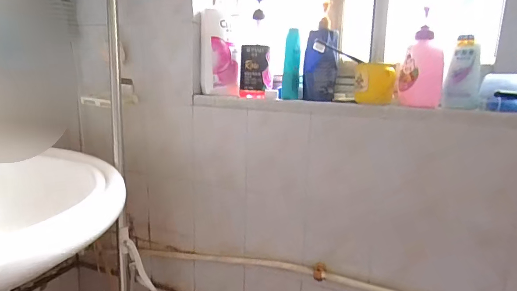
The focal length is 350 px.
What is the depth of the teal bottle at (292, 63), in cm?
80.0
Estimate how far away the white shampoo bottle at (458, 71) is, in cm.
66.9
